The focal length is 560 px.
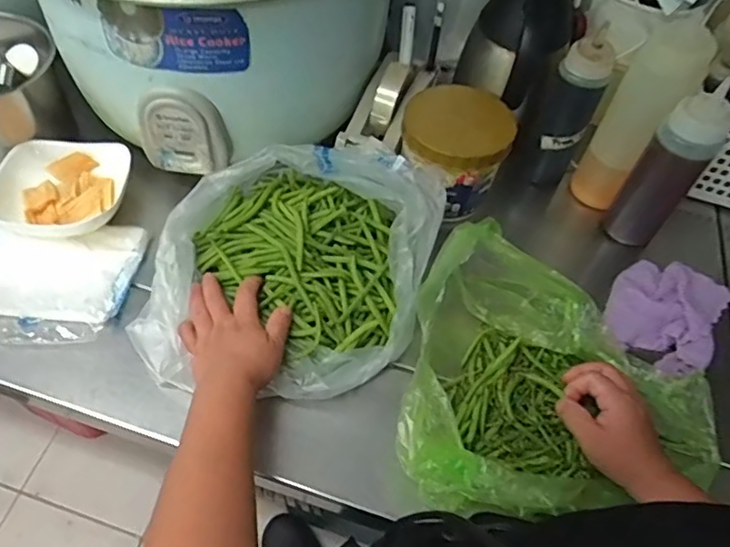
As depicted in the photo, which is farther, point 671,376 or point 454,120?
point 454,120

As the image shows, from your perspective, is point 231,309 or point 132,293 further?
point 132,293

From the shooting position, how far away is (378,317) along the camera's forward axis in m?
0.556

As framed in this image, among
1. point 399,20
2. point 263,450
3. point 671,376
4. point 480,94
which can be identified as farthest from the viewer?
point 399,20

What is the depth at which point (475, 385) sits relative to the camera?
0.555 meters

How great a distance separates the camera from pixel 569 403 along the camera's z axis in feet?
1.702

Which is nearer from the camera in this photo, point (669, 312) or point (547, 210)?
point (669, 312)

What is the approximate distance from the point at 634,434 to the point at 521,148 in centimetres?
37.0

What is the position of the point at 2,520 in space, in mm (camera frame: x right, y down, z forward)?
(-786, 535, 1157)

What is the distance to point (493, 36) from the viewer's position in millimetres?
686

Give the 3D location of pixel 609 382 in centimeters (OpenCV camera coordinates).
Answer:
(21.8, 9.7, 52.2)

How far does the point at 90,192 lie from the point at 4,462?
918 mm

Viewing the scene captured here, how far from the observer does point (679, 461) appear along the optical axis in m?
0.535

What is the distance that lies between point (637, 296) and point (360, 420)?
1.069 ft

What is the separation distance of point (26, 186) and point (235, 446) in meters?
0.470

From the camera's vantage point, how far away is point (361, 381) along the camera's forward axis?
19.29 inches

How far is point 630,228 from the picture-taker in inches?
26.81

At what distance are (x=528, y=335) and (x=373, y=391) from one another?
0.168 meters

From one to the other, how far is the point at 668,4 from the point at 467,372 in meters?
0.480

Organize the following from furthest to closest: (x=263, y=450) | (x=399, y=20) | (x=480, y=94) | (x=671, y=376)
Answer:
(x=399, y=20) > (x=480, y=94) > (x=671, y=376) > (x=263, y=450)

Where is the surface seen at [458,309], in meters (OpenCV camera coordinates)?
(0.098, 0.038, 0.603)

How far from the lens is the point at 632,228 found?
26.77 inches

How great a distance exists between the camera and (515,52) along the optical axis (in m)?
0.673
